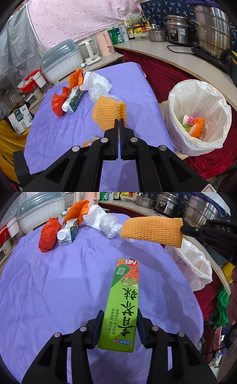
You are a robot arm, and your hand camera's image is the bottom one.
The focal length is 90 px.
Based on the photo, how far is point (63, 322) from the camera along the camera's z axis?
4.70 inches

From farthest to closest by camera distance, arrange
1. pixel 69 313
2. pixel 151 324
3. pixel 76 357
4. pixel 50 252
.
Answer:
pixel 50 252, pixel 69 313, pixel 151 324, pixel 76 357

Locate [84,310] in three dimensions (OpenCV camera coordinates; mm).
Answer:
(-55, 36, 137)

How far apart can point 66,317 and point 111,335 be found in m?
0.085

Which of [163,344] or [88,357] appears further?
[88,357]

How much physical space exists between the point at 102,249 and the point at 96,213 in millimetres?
183

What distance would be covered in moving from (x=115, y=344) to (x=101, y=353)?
0.167 ft

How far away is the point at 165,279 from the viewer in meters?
0.202

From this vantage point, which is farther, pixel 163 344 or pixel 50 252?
pixel 50 252

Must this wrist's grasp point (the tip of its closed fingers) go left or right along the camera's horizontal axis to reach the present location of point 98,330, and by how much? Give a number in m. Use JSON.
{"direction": "left", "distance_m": 0.021}

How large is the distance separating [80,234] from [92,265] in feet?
0.519

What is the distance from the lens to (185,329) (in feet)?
0.477

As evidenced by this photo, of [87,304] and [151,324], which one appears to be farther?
[87,304]

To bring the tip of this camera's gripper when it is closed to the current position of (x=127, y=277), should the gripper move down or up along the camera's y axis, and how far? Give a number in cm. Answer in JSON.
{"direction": "up", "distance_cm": 5.0}

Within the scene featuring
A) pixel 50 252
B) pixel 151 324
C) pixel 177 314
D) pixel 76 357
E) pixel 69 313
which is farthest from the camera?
pixel 50 252

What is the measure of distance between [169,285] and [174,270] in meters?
0.067

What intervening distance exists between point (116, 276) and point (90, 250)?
12.3 centimetres

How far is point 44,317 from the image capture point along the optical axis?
0.114 meters

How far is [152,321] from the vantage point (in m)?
0.147

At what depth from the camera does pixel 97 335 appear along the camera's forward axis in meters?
0.079

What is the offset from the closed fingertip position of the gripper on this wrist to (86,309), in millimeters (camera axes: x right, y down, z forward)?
(-52, 0, 8)

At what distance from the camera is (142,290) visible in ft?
0.569

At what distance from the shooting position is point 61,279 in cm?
15.5

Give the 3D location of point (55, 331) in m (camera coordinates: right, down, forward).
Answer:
(-0.104, 0.071, 0.109)

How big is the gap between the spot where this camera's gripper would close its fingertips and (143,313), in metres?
0.050

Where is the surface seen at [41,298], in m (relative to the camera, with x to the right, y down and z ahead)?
(-0.150, 0.020, 0.128)

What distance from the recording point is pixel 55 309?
0.126m
